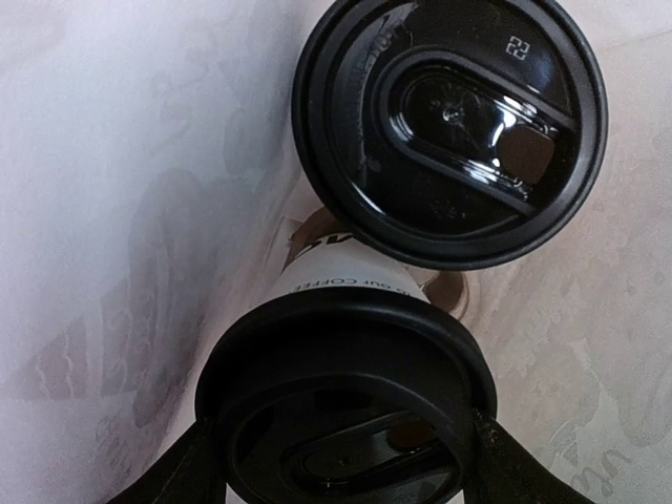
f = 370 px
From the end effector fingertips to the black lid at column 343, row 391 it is 3.2 cm.
